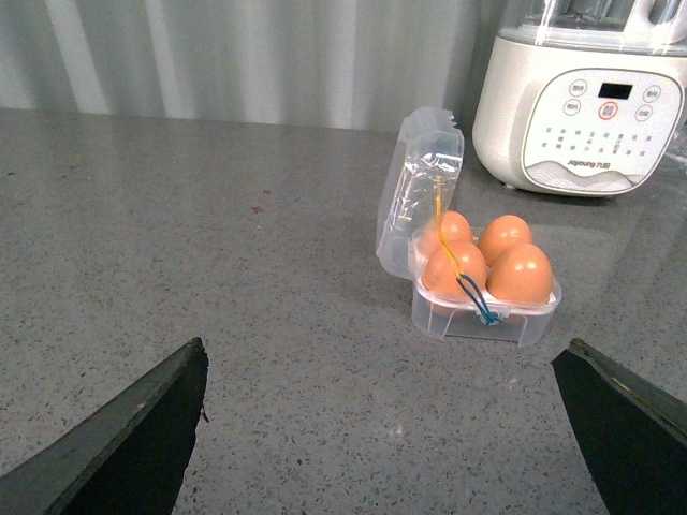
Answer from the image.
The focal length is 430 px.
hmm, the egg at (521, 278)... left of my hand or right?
right
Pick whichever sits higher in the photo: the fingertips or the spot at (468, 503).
the fingertips
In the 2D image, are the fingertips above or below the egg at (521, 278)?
below
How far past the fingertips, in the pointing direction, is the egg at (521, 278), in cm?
15.6 cm
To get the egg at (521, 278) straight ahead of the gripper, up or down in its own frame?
down
